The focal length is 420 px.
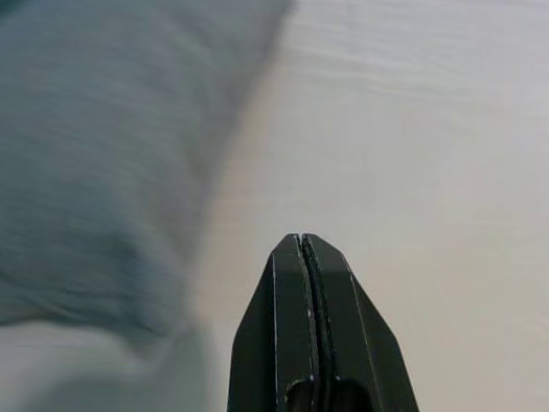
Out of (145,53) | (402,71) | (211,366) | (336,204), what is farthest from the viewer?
(402,71)

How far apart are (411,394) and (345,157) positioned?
27.6 cm

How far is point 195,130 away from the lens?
0.242 meters

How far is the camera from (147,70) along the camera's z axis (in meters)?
0.242

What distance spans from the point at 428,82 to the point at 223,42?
0.702ft

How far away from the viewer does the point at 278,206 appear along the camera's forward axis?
291 millimetres

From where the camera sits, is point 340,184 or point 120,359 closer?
point 120,359

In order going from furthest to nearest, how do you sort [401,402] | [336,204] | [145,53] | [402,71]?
[402,71], [336,204], [145,53], [401,402]

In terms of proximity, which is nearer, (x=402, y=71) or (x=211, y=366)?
(x=211, y=366)

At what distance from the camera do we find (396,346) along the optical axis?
75 millimetres

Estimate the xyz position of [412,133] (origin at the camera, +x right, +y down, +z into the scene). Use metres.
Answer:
(0.116, -0.061, 0.357)

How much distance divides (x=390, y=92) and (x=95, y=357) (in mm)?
335

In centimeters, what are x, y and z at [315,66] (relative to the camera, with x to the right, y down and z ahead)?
(4.4, -14.7, 44.6)

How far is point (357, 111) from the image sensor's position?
1.260ft

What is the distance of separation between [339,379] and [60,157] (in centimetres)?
16.3

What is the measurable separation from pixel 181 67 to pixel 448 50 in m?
0.334

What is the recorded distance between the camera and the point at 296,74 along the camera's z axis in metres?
0.433

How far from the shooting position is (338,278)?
8.5 cm

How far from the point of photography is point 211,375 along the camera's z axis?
0.203 m

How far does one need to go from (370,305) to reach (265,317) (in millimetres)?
20

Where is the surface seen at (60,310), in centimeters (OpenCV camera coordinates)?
(-9.6, 4.7, 19.0)

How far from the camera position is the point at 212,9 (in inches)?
13.09

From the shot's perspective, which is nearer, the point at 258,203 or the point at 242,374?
the point at 242,374
